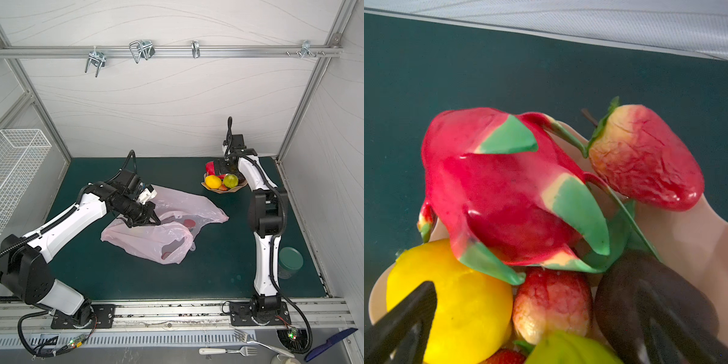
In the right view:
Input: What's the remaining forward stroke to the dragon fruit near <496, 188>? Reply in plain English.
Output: Approx. 0.9 in.
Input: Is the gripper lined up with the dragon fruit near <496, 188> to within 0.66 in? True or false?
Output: false
